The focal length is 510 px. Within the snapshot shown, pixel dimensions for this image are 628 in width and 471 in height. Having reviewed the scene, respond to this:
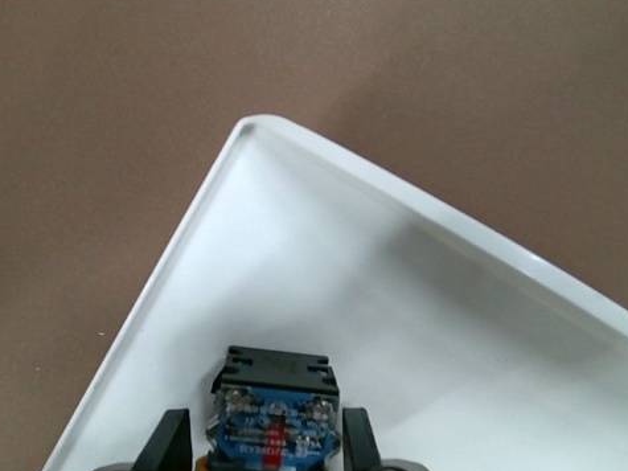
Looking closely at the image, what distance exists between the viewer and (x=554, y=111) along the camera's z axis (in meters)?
0.24

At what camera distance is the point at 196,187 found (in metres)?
0.23

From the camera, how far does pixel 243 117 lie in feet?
0.74

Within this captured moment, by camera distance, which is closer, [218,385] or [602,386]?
[218,385]

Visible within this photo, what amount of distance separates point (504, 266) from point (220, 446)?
117 millimetres

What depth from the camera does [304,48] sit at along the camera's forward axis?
0.23 meters

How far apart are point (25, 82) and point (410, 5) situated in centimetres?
17.0

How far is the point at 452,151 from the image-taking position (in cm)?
23.8

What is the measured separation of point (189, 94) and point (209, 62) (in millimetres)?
16

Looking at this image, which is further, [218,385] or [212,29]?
[212,29]

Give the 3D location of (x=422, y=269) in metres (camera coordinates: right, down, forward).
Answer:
(0.040, 0.012, 0.189)

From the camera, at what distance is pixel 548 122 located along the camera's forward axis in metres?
0.24

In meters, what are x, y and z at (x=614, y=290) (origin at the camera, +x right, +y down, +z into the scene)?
(0.149, 0.027, 0.256)

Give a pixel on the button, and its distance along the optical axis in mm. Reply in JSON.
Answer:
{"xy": [270, 424], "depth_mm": 146}

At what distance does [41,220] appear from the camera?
0.742ft

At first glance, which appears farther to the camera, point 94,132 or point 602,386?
point 94,132

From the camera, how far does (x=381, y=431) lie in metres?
0.20

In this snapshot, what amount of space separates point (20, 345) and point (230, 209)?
0.13 m
